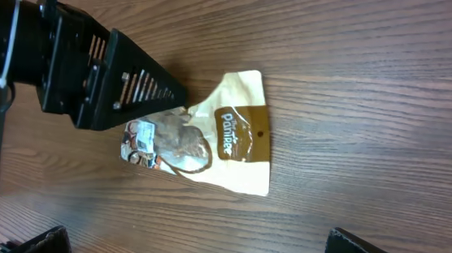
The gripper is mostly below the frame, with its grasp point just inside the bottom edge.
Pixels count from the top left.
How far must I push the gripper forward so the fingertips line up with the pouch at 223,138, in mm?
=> around 231 mm
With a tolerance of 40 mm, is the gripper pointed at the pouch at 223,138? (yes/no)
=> no
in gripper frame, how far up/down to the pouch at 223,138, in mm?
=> 58 mm down
